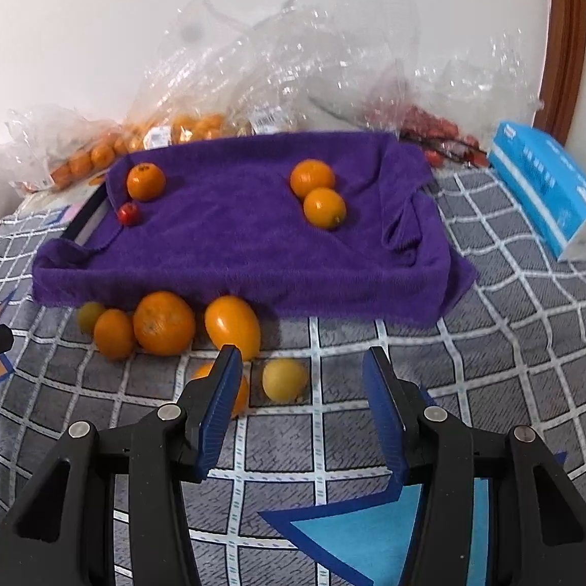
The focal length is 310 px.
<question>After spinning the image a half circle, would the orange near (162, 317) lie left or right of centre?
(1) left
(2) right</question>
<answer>(2) right</answer>
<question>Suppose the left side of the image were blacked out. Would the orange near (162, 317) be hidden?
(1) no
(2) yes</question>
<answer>(2) yes</answer>
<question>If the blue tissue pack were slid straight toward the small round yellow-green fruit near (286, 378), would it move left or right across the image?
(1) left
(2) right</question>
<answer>(1) left</answer>
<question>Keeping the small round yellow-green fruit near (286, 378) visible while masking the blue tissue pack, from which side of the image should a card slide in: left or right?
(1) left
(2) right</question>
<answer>(2) right</answer>
